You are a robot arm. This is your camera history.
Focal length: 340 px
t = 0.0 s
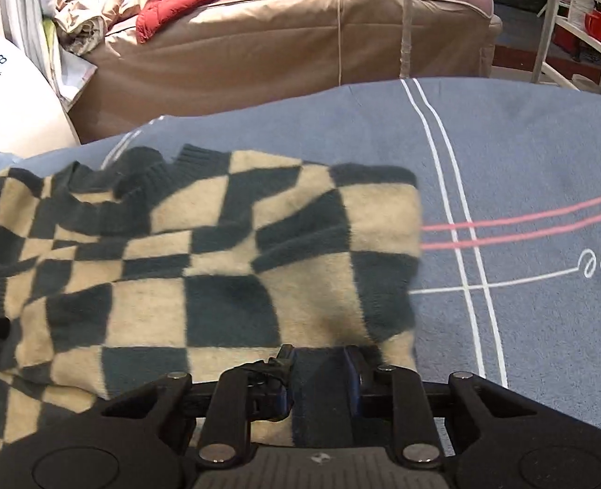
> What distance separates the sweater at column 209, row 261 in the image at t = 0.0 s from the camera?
17.9 centimeters.
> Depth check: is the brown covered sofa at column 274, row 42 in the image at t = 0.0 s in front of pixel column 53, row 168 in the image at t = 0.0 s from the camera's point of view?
No.
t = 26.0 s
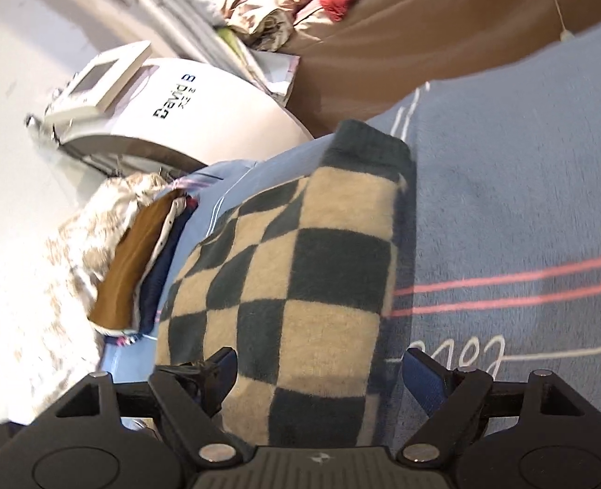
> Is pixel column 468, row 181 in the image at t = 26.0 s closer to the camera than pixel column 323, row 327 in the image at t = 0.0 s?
No.
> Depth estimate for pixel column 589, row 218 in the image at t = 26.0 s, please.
11.3 centimeters.
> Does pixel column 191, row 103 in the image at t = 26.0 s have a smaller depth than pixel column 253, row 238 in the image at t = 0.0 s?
No.
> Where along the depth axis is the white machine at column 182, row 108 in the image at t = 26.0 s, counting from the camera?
77.1 centimeters.
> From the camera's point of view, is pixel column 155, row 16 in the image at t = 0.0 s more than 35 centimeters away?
Yes.
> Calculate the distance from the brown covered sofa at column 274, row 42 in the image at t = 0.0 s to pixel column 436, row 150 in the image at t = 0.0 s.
67.7 centimeters.
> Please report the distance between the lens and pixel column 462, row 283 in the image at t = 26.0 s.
16.4 centimeters.
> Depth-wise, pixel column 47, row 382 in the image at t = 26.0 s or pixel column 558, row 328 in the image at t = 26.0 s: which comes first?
Pixel column 558, row 328 in the image at t = 26.0 s.
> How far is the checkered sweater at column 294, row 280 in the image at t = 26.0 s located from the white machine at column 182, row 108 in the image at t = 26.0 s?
74.8 centimeters.
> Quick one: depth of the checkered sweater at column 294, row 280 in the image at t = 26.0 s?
18.5 centimeters.
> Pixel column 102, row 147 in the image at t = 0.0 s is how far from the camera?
31.2 centimeters.
